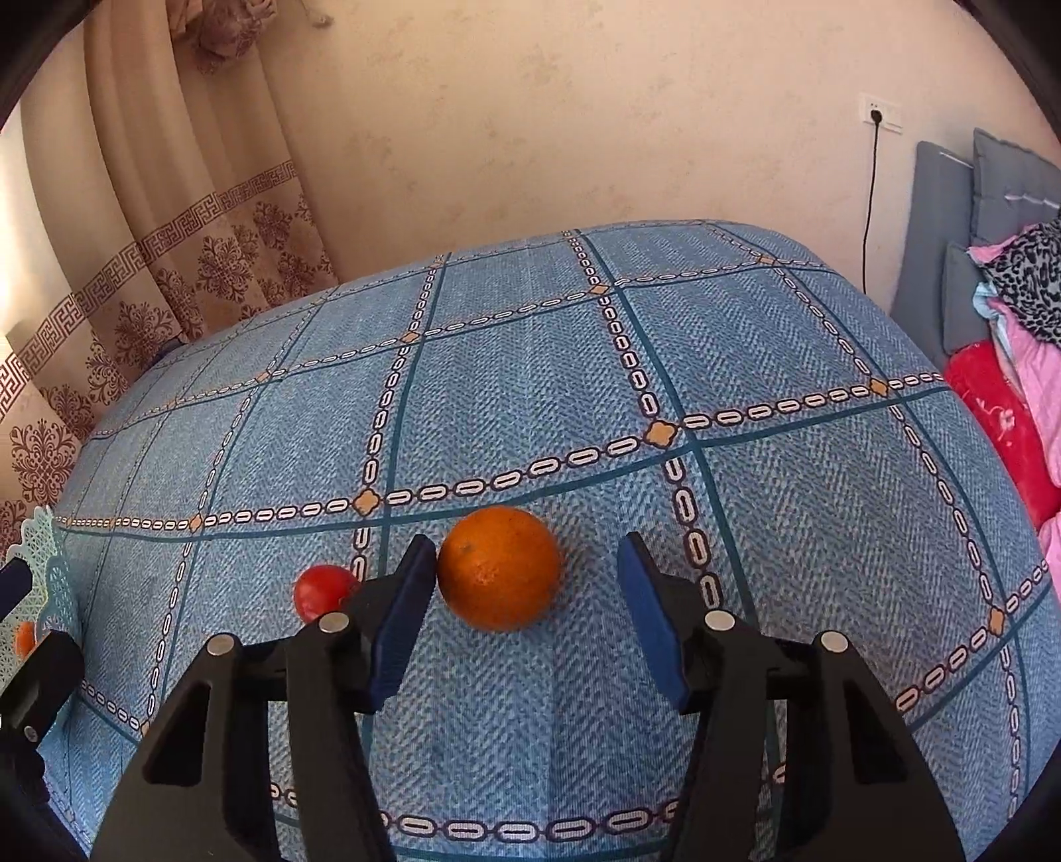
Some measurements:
Query: Cutting a strip off one side of this photo to lose the orange located at (498, 568) but keep the small red tomato located at (323, 589), which side should I cut, left or right?
Result: right
Query: In a mirror-image copy of the picture, is the orange located at (498, 568) farther right than the small red tomato located at (323, 589)?
Result: no
